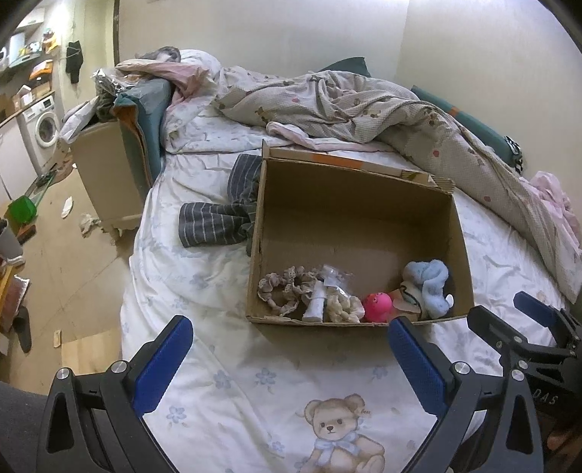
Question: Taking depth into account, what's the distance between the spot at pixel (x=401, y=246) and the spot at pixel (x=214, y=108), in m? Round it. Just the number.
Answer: 0.83

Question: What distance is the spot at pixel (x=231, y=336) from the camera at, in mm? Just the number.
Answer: 260

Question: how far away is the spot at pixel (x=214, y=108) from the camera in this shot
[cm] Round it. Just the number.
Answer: 79

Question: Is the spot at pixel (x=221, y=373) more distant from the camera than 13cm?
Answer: Yes

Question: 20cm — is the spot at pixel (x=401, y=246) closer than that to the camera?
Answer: No

